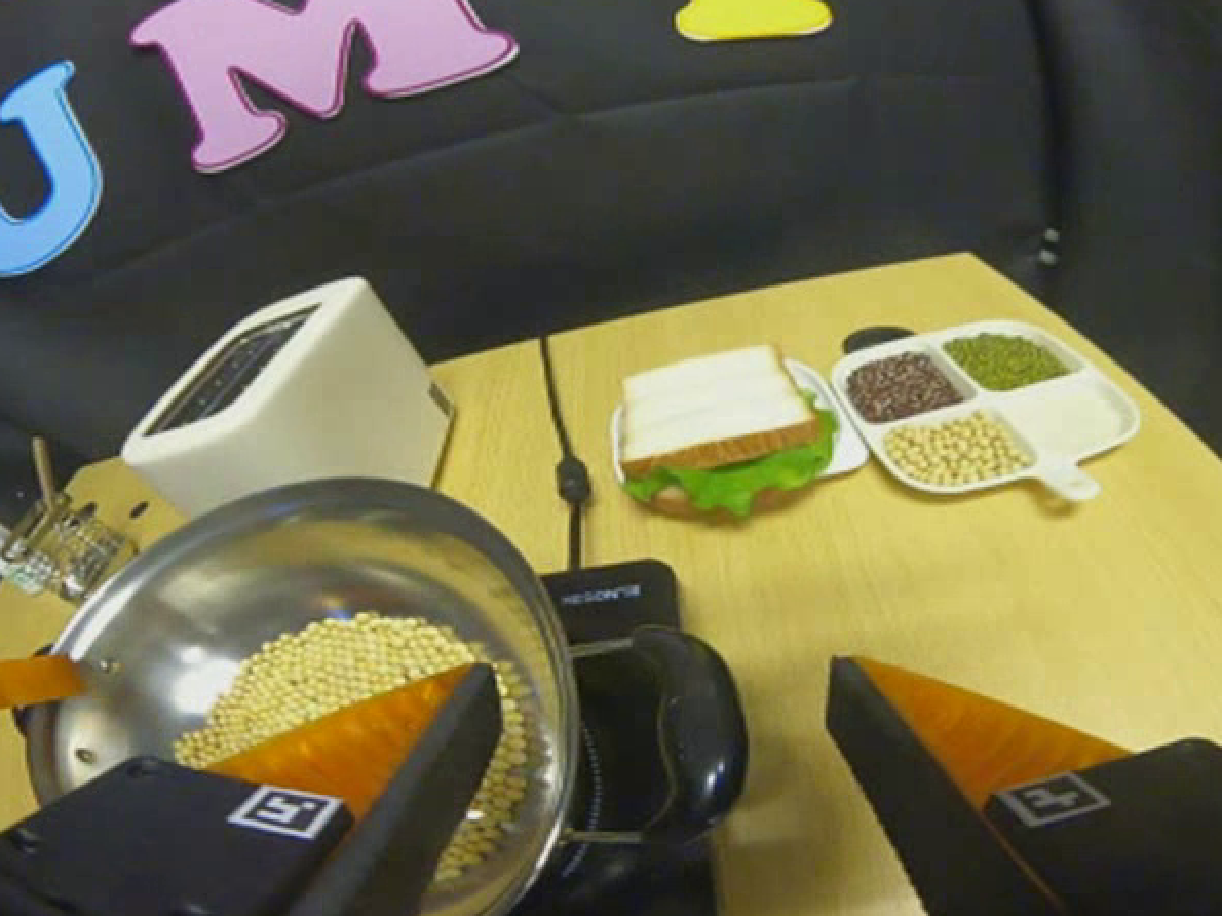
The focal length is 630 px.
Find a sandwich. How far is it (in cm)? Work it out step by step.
Position in the image: (728, 434)
Opposite edges: (621, 458), (832, 413)
Apparent size = √((832 - 621)² + (458 - 413)²) = 216 px
Actual size ≈ 10.6 cm
Depth = focal length × actual size / apparent size = 630 × 10.6 / 216 = 30.9 cm
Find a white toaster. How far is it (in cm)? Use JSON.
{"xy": [309, 399], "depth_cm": 29.2}
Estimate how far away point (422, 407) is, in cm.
41.3
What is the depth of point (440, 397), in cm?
44.2
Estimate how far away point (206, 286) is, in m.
0.599
